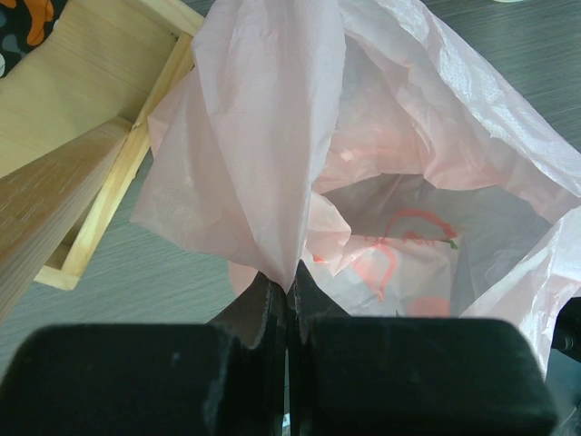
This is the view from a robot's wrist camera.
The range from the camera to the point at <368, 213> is 0.38m.
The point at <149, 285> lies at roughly 0.36m from the camera.
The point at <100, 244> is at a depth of 0.33m.
